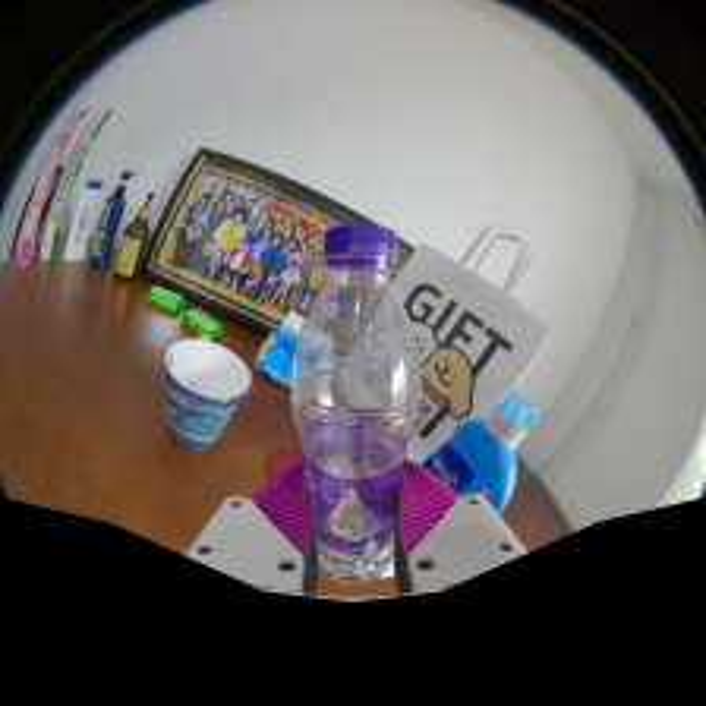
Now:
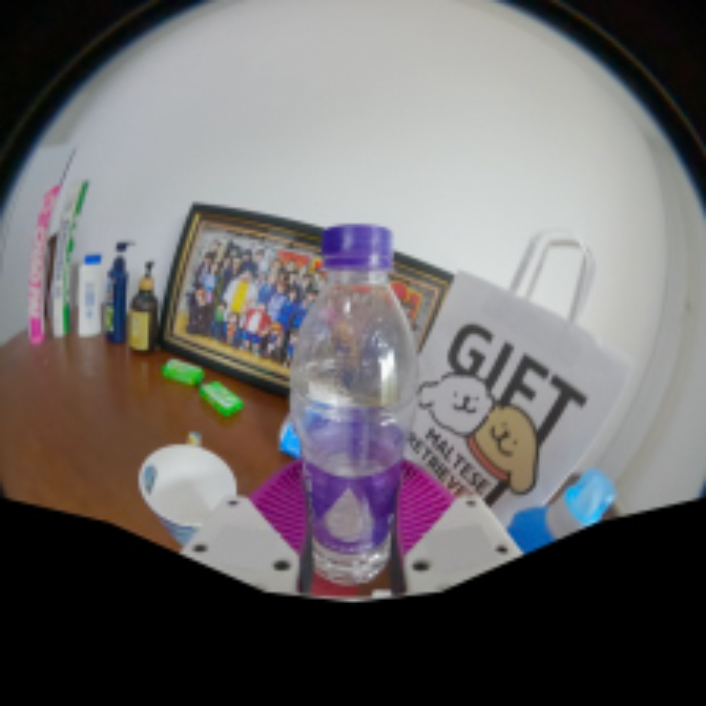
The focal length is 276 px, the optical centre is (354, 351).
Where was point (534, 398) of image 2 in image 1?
[471, 342]
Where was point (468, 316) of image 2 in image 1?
[423, 277]
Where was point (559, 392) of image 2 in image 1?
[491, 339]
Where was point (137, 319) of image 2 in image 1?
[128, 246]
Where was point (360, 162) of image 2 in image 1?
[356, 141]
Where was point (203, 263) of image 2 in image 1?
[198, 202]
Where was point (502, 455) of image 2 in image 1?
[444, 385]
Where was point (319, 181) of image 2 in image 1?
[317, 150]
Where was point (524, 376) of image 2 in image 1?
[464, 326]
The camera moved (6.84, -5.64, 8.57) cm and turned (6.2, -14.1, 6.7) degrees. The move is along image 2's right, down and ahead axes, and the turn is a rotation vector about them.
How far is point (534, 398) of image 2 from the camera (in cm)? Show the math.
In image 1: (471, 342)
Lens distortion: too large to triangulate
Depth by eye ≈ 27.6 cm
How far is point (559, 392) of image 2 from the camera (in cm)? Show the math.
In image 1: (491, 339)
Lens distortion: too large to triangulate
Depth by eye ≈ 24.7 cm
